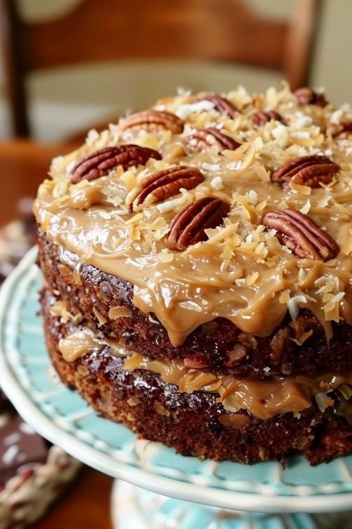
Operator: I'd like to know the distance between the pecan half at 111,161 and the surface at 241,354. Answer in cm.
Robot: 9.3 centimeters.
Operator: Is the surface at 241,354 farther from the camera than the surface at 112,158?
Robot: No.
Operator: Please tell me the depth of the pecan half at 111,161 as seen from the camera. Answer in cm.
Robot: 31.8 centimeters.
